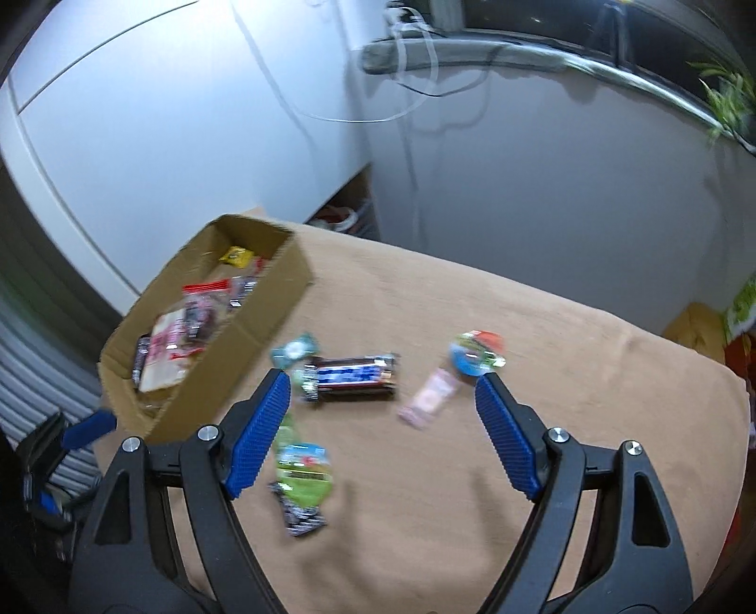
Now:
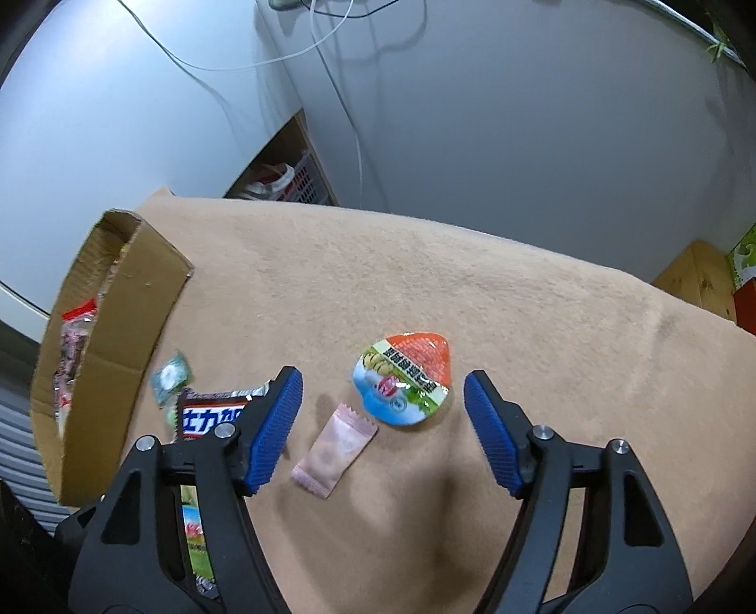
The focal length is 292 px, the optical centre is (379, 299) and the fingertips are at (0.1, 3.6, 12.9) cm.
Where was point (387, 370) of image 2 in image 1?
[470, 346]
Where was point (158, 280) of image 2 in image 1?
[294, 279]
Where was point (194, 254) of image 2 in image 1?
[315, 268]
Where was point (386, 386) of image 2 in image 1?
[471, 354]
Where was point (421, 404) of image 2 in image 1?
[489, 364]
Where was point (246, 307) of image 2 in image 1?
[370, 309]
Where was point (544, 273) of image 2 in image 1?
[555, 308]
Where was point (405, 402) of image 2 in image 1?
[480, 363]
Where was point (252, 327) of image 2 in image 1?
[375, 322]
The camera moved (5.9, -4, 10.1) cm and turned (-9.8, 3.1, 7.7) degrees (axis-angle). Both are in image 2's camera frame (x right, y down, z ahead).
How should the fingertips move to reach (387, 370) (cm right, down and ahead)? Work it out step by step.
Match in image 1: (470, 346)
Lens distortion: small
Corrected for the turn = (470, 346) rotated by (9.8, -3.1, -7.7) degrees = (454, 284)
Parallax in y = 284 - 370 = -86 px
Pixels from centre = 284 - 299 = -15 px
Depth = (focal length × move down - pixels from centre × move ahead) / parallax = (292 × (-4) - (-15) × 10.1) / (-86) = (-1168 - (-151.5)) / (-86) = -1016.5 / (-86) = 11.8 cm
Right of the camera = (x - centre x) × depth / focal length = (387 - 379) × 11.8 / 292 = 0.3 cm
Down from the camera = (y - centre y) × depth / focal length = (370 - 299) × 11.8 / 292 = 2.9 cm
Offset = (right, down, depth) - fingertips = (0.3, 2.9, 11.8) - (0.1, 3.6, 12.9) = (0.2, -0.7, -1.1) cm
Between the fingers? yes
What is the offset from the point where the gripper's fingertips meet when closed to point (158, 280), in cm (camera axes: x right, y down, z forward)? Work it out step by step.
Match in image 1: (294, 279)
Lens distortion: too large to triangulate
Estimated depth ≈ 17.0 cm
Right of the camera ≈ -16.4 cm
Down from the camera ≈ -1.4 cm
Offset = (right, down, depth) - fingertips = (-16.4, -1.4, 17.0) - (0.1, 3.6, 12.9) = (-16.5, -5.0, 4.1) cm
Between the fingers? no
